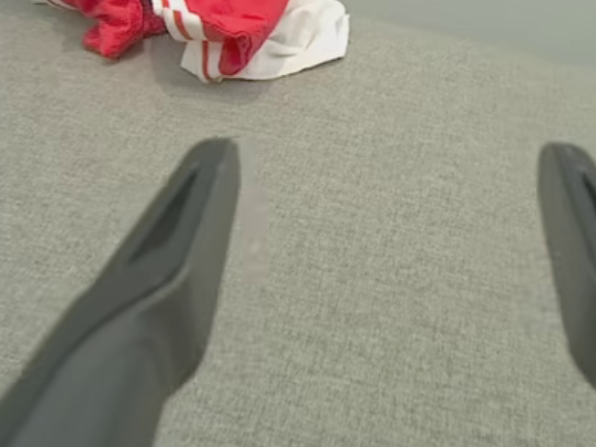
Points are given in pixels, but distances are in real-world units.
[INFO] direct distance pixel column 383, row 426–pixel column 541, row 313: 7.6 centimeters
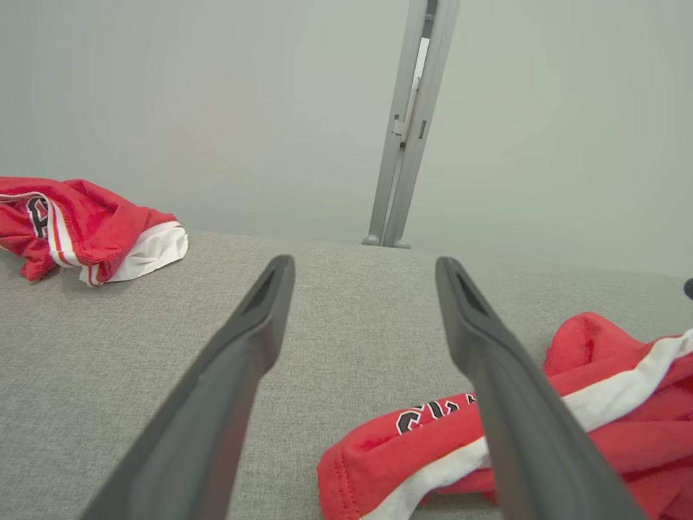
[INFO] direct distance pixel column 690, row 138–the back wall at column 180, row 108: 105.9 centimeters
